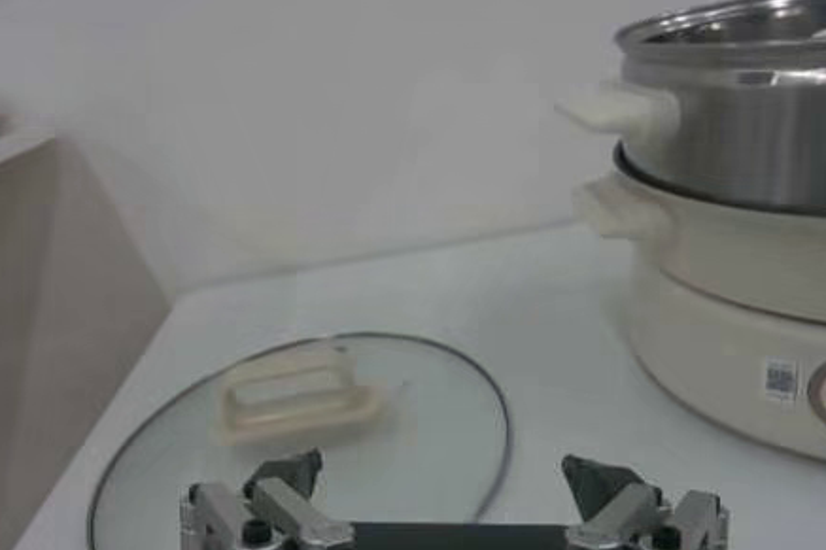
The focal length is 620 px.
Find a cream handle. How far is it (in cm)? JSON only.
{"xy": [344, 403], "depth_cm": 40.2}
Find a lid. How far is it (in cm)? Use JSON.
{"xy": [437, 416], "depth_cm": 43.2}
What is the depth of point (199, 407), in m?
0.491
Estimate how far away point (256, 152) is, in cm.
66.4
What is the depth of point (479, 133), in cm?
66.0
